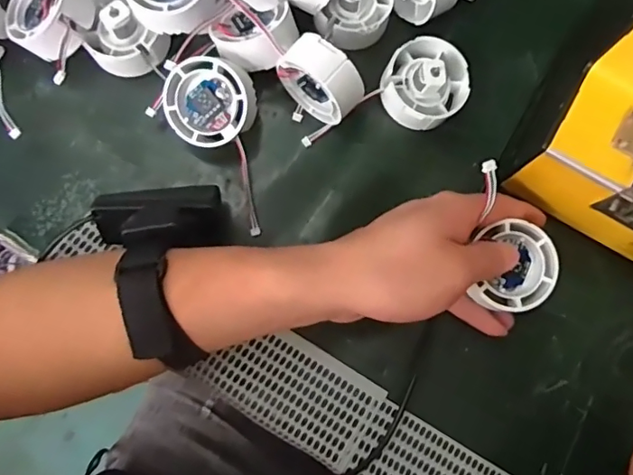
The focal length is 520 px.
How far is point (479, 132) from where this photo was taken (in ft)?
1.156

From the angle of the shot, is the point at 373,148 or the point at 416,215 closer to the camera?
the point at 416,215

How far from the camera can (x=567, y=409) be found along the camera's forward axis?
0.326m

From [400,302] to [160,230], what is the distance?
136mm

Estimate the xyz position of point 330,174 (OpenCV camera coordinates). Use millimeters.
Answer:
(9, -43, 354)

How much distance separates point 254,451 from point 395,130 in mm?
331

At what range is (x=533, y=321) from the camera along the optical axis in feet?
1.103

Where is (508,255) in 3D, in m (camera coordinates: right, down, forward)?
(0.111, 0.010, 0.295)

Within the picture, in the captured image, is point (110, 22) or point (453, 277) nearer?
point (453, 277)

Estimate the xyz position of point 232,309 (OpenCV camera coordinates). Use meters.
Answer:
(-0.042, 0.036, 0.264)

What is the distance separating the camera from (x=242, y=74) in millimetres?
336

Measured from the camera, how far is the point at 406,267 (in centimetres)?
25.2

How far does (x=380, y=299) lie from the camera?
9.96 inches

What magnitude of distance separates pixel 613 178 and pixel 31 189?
353mm

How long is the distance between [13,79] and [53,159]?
5.6cm

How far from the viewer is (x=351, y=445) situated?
1.043 ft

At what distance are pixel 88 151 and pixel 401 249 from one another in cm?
22.6

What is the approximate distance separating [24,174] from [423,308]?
0.892ft

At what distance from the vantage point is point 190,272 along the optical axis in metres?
0.266

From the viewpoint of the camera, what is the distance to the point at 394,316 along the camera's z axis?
256 millimetres

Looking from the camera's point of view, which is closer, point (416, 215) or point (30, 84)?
point (416, 215)
